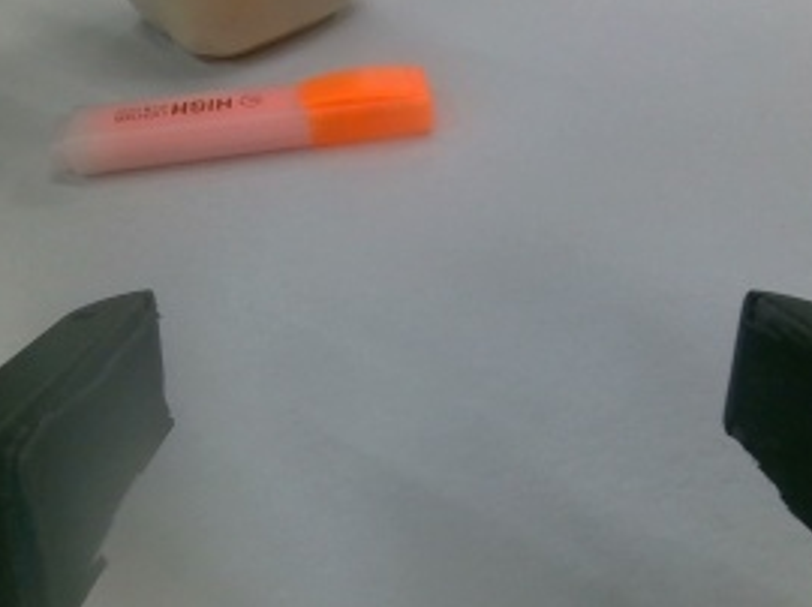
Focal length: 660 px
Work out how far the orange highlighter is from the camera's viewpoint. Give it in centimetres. 20.3
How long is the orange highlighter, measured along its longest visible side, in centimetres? 11.5
